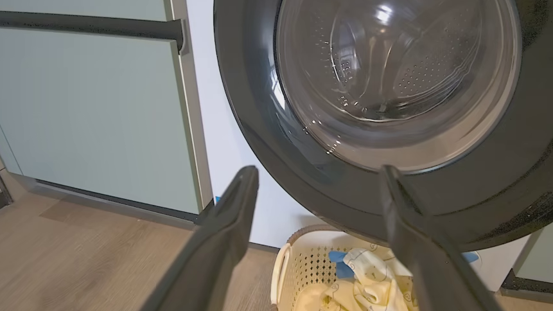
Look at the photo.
> I'm trying to tell which is farther from the camera, the point at (444, 119) or the point at (124, 290).
point at (124, 290)
> How far apart are the point at (18, 298) and the point at (124, 290) in real space, point to point (centimeters)?
21.6
> How far off is the point at (41, 132) from whoever took this picture (centimeters)?
76.8
